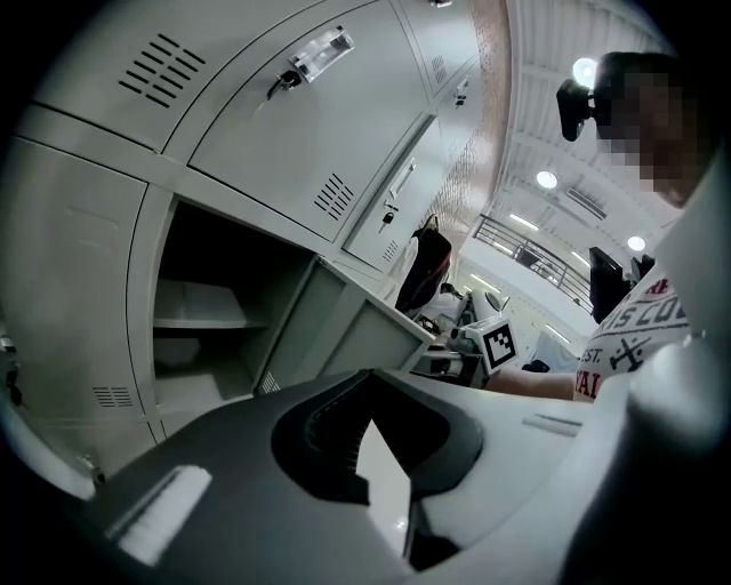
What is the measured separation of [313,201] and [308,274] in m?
0.144

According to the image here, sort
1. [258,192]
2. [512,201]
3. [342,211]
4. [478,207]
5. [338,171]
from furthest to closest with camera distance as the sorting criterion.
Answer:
[512,201], [478,207], [342,211], [338,171], [258,192]

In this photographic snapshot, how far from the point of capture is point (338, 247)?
354 millimetres

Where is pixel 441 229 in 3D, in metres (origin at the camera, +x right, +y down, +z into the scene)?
(1.034, -0.857, 2.195)

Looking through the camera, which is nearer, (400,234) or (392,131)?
(392,131)

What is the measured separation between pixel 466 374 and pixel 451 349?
0.184ft

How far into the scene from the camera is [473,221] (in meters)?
3.602

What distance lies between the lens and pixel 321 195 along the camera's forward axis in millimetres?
255

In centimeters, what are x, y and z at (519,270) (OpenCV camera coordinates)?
(402.0, -55.1, 365.7)

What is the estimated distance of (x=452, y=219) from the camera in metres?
2.354

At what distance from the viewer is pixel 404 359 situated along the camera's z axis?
0.765 ft

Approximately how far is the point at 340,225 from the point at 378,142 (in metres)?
0.179

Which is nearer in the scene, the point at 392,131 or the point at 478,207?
the point at 392,131

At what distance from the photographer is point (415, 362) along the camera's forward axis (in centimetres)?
22.8

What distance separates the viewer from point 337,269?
304 millimetres

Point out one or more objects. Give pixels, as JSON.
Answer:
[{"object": "door", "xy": [363, 328]}]

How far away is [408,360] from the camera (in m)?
0.231

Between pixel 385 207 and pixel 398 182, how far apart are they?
0.066 metres
